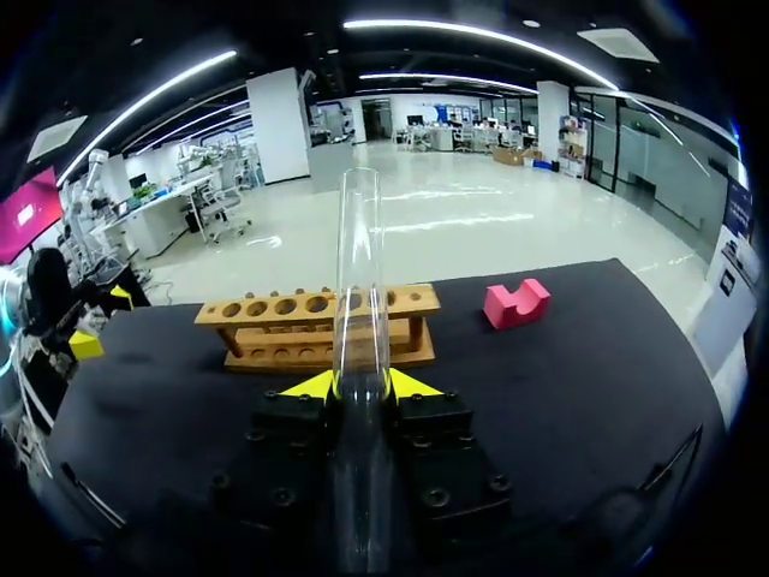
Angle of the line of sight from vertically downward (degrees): 53
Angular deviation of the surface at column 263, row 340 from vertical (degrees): 85
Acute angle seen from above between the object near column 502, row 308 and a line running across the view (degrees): 9
